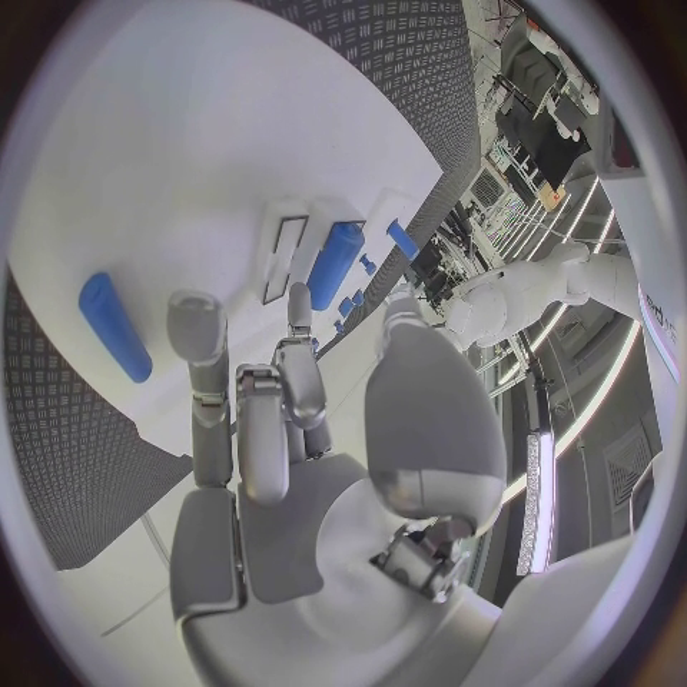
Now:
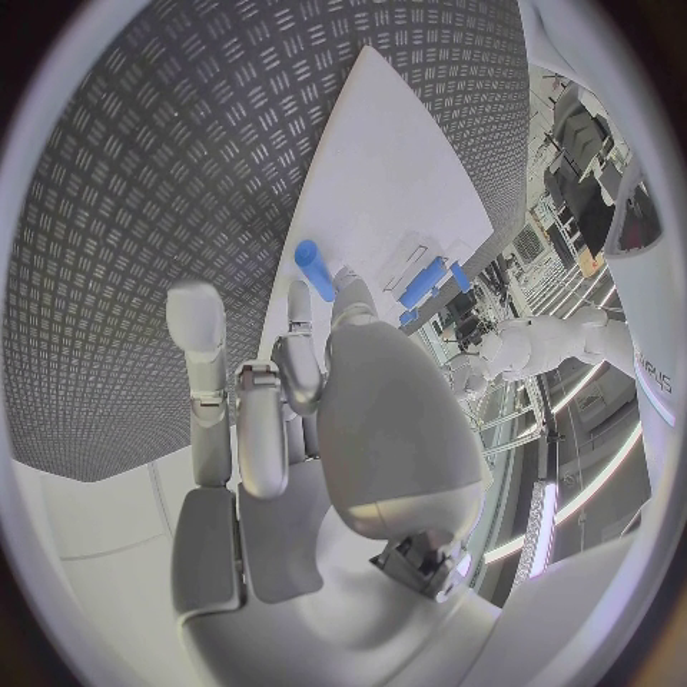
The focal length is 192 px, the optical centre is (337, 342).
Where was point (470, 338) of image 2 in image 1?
[440, 294]
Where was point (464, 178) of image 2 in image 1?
[348, 78]
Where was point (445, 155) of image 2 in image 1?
[261, 37]
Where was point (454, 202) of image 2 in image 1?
[347, 128]
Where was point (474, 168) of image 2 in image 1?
[367, 58]
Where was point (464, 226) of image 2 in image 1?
[390, 170]
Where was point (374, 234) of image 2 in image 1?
[181, 246]
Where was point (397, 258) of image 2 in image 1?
[263, 255]
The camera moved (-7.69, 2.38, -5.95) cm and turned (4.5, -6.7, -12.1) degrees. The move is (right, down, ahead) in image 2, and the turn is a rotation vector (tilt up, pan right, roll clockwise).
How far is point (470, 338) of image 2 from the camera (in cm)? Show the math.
In image 1: (440, 294)
Lens distortion: too large to triangulate
Depth by eye ≈ 160.4 cm
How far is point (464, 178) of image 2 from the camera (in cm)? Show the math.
In image 1: (348, 78)
Lens distortion: too large to triangulate
Depth by eye ≈ 12.1 cm
